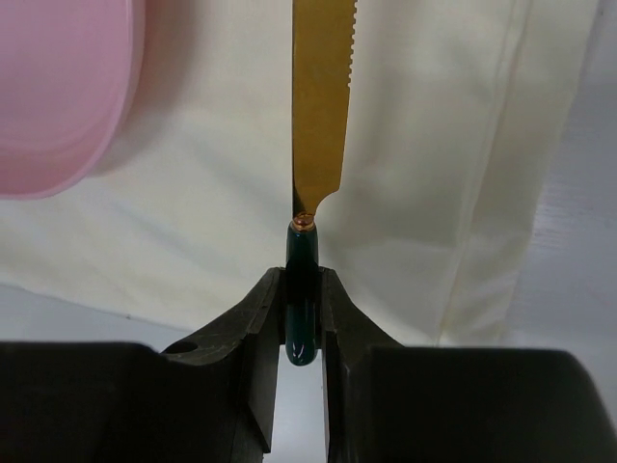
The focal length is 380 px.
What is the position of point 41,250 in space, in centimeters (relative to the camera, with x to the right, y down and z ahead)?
(-16.2, 1.3, 22.0)

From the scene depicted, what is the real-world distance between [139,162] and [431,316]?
0.15 metres

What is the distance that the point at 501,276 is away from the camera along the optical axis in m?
0.16

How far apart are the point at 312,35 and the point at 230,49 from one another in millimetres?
53

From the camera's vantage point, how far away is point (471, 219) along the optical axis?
0.476 ft

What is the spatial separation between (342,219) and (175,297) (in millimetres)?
109

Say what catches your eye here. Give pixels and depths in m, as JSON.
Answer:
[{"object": "mat", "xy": [434, 144], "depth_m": 0.135}, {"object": "knife", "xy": [323, 116], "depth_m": 0.106}]

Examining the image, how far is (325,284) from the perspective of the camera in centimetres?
12.3

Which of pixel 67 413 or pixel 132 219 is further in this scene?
pixel 132 219

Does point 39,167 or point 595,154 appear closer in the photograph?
point 595,154

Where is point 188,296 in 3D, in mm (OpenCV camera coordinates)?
(-70, 37, 205)

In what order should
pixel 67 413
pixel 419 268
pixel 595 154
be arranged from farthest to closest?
pixel 419 268 > pixel 595 154 > pixel 67 413

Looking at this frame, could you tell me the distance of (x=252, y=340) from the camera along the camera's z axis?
80 mm

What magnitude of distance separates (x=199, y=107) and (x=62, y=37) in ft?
0.20

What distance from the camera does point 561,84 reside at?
11.7 centimetres

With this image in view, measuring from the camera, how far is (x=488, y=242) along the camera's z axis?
5.88 inches

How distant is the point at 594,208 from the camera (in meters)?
0.14

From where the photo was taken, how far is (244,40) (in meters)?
0.13
